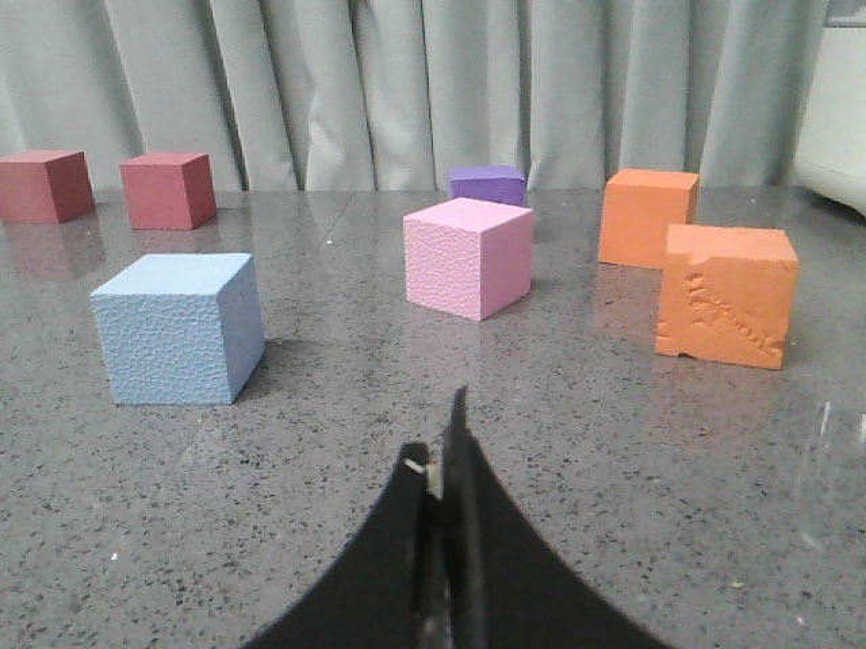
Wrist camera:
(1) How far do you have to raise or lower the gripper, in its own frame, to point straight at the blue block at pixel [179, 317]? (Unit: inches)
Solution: 1.7 in down
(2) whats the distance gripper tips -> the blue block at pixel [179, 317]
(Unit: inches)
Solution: Roughly 9.2 in
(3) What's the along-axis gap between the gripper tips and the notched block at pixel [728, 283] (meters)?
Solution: Roughly 0.230 m
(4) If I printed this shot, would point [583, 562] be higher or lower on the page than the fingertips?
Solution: Lower
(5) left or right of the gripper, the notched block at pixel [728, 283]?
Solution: Right
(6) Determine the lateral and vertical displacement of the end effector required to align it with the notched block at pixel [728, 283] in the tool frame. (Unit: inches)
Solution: 5.9 in right and 1.5 in down
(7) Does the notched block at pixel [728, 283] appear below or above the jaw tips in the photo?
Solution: Above
